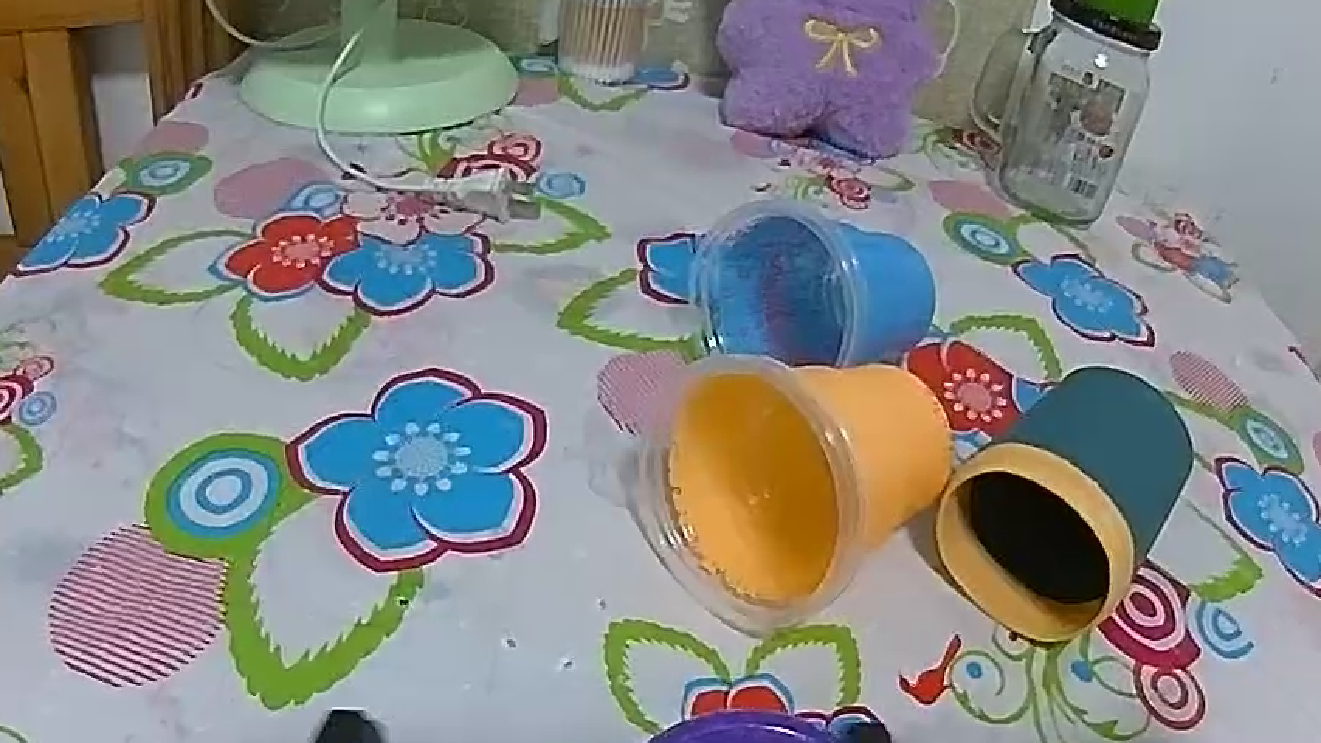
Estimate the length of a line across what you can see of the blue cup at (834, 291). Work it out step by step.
True size ≈ 9.7 cm
Edges: (694, 268), (934, 308)
Size in the image = √((934 − 694)² + (308 − 268)²) = 243 px
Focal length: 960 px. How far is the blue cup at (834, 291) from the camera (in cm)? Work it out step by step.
Distance from the camera = focal length × true size / size in the image = 960 × 9.7 / 243 = 38.3 cm
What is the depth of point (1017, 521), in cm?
31.0
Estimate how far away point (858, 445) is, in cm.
24.5
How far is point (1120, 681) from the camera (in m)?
0.276
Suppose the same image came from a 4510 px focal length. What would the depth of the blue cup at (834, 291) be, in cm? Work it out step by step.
Distance from the camera = focal length × true size / size in the image = 4510 × 9.7 / 243 = 180.0 cm
